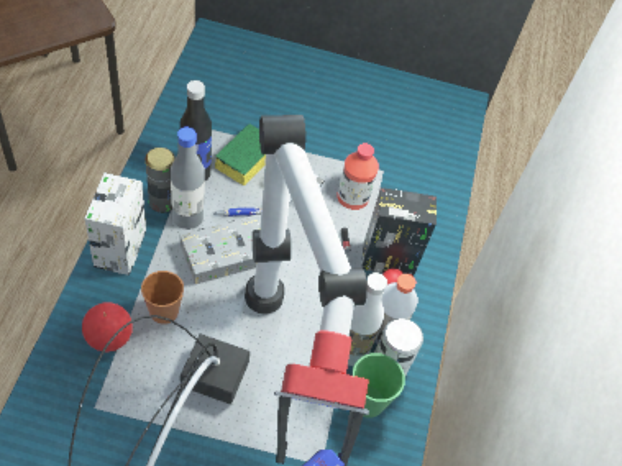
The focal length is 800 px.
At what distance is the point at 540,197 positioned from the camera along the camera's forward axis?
1.75 m

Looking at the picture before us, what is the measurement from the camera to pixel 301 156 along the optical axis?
1125 mm

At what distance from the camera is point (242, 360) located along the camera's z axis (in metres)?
1.32

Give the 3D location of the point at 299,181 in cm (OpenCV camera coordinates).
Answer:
(-1.6, -7.2, 111.9)

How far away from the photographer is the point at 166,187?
4.825 feet

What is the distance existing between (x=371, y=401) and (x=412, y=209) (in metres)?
0.35

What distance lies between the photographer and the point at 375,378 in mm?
1347

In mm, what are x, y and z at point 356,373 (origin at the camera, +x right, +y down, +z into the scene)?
(76, 232, 1308)

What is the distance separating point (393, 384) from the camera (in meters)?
1.32

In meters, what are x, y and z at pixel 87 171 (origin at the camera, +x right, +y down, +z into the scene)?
(-0.740, -0.203, 2.646)

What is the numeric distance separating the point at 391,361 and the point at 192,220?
1.539 feet

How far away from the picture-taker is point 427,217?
1.39m

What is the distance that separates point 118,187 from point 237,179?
0.29 metres

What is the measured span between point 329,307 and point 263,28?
0.94 m

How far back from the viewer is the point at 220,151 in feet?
5.21

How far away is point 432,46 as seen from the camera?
177.4 cm

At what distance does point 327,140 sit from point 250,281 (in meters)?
0.41
